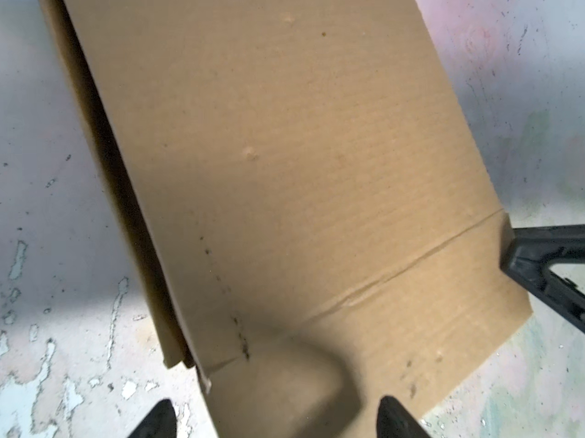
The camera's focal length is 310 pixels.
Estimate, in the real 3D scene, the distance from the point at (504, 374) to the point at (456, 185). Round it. ~21 centimeters
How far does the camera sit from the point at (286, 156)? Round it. ~11 centimeters
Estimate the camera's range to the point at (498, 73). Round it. ~27 centimeters
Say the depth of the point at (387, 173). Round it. ~13 centimeters
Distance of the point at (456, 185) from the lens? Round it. ~14 centimeters
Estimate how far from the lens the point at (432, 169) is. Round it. ~14 centimeters
